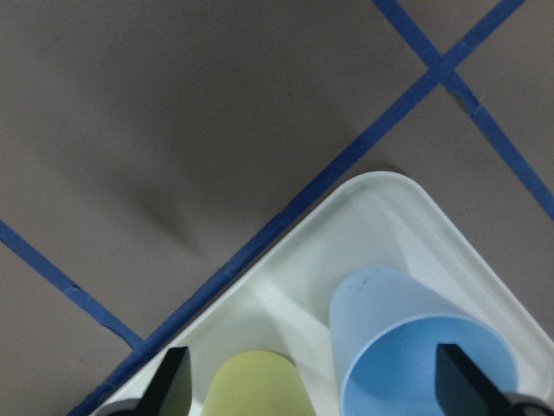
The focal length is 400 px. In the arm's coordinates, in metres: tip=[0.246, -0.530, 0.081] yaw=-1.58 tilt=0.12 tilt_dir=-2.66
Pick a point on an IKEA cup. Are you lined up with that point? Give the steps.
IKEA cup: pixel (389, 321)
Going straight down, the gripper lands at: (292, 277)
Offset right in the image ~ 0.033 m
Offset up in the image ~ 0.010 m, ignoring height (the point only appears below the landing spot because of the viewpoint)
Image right, in the arm's axes = (cos(yaw), sin(yaw)) = (cos(-1.58), sin(-1.58)) = (-0.009, -1.000)
Image up, in the arm's axes = (-sin(yaw), cos(yaw)) = (1.000, -0.009)
Move = offset right * image right + offset up * image up = 0.033 * (-0.009, -1.000) + 0.010 * (1.000, -0.009) = (0.010, -0.033) m
Target = tip + move = (0.246, -0.530) + (0.010, -0.033) = (0.256, -0.563) m
Distance to move = sqrt(0.010**2 + (-0.033)**2) = 0.034 m
Lined up (within 0.02 m)? 0.034 >= 0.02, so no
